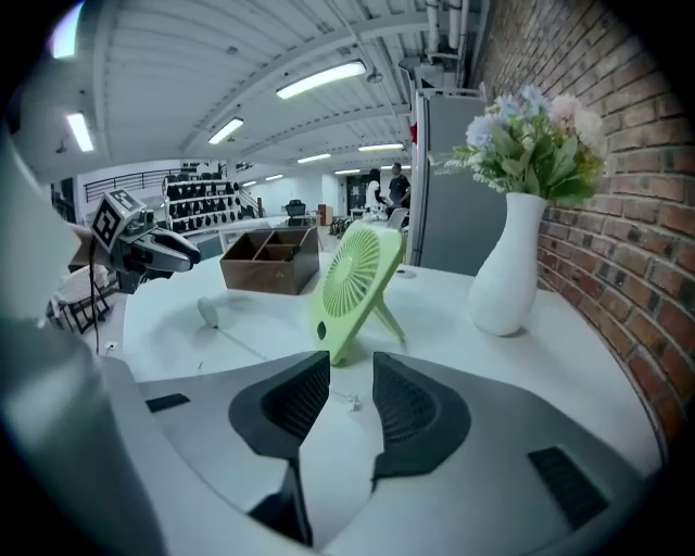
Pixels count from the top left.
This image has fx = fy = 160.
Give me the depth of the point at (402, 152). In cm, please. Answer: 363.2 centimeters.
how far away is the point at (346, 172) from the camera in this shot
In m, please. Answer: 4.111 meters.
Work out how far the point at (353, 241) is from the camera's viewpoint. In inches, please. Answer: 8.6 inches.
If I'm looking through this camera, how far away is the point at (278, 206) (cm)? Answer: 427.9 centimeters.
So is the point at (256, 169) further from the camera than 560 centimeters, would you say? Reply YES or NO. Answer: NO.
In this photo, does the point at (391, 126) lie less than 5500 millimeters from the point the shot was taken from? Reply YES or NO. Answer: YES.
